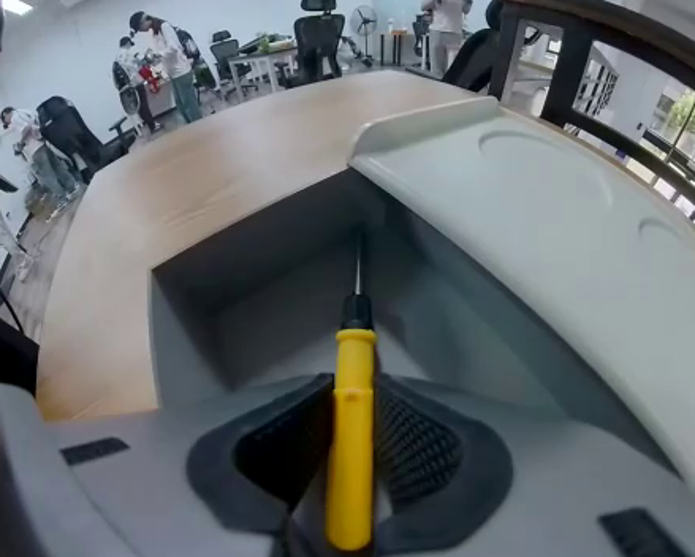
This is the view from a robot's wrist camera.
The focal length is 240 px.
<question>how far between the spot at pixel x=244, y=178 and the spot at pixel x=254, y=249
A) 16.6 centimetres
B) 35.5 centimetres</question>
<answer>A</answer>
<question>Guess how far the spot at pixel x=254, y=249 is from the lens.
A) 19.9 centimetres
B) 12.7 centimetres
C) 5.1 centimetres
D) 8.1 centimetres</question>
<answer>B</answer>
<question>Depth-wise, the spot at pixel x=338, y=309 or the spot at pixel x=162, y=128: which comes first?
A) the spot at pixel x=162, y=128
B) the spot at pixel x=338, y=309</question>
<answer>B</answer>
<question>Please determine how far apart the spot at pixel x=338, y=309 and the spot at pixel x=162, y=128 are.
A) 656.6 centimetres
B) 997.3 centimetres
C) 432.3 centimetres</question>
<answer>C</answer>
